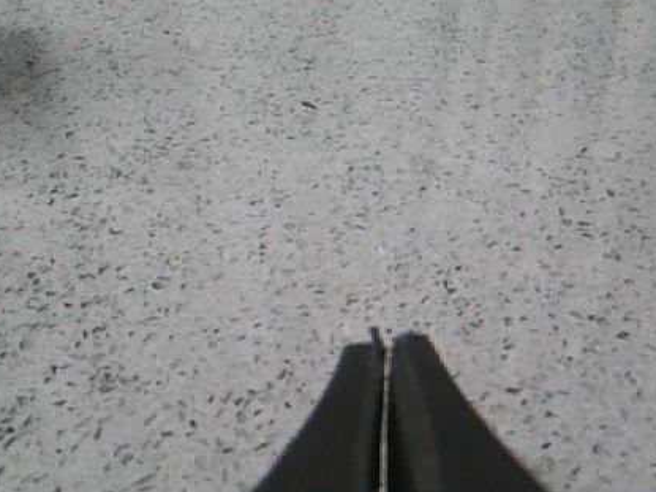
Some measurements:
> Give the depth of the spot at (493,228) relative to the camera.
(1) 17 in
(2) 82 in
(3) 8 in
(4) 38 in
3
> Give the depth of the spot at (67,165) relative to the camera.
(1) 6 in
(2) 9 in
2
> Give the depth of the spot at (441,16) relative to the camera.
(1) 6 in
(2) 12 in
2
